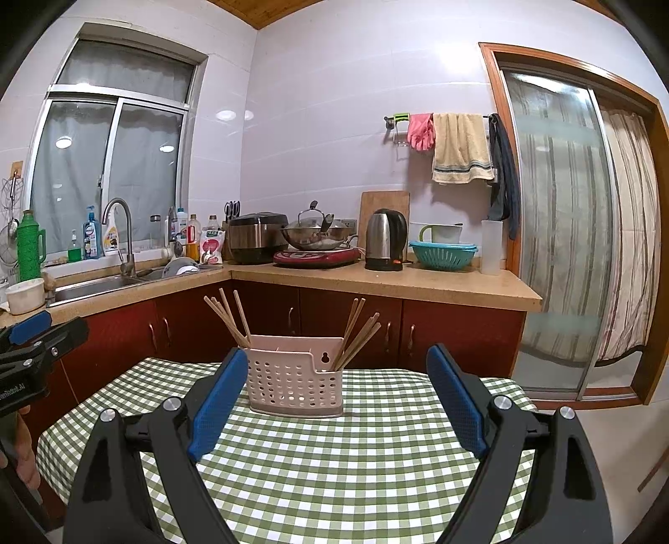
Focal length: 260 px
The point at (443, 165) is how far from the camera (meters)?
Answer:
1.029 m
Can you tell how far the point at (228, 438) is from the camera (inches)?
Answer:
14.3 in
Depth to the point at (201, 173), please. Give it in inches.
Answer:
54.7 in
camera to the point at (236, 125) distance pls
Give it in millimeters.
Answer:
1557 mm
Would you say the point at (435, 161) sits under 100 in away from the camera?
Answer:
Yes
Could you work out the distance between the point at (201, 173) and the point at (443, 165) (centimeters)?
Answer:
142.2 cm
